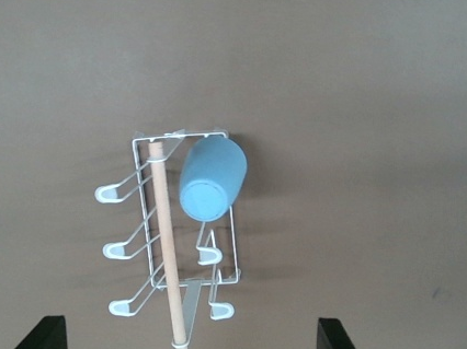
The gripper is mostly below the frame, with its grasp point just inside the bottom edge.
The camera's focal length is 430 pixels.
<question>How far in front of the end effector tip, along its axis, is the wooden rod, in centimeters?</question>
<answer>The wooden rod is 28.1 centimetres ahead.</answer>
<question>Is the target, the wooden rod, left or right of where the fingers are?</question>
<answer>Left, as far as I can tell.</answer>
